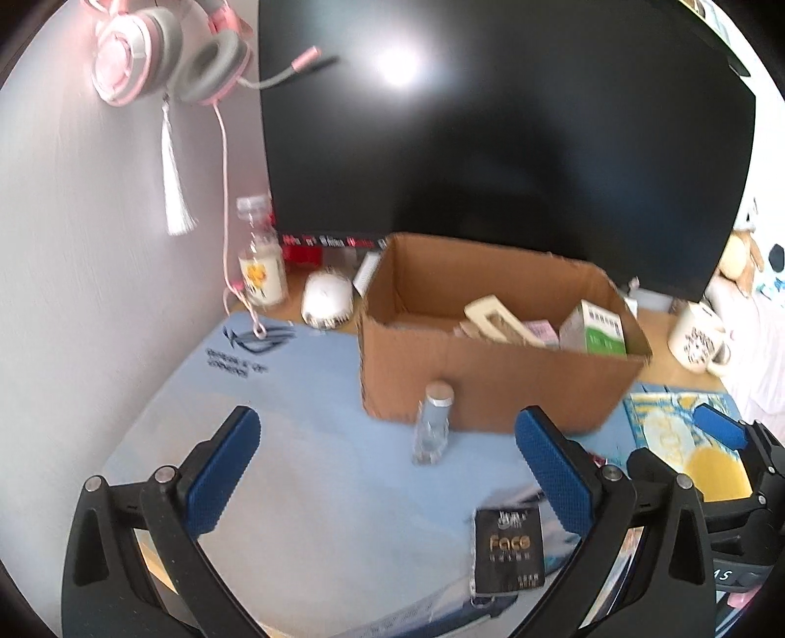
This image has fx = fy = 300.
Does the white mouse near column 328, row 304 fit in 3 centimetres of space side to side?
no
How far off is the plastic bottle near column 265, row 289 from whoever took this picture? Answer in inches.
13.8
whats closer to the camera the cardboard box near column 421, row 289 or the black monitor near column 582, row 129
black monitor
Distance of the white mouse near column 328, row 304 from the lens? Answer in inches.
13.9
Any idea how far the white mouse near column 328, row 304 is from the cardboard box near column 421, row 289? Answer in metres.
0.110
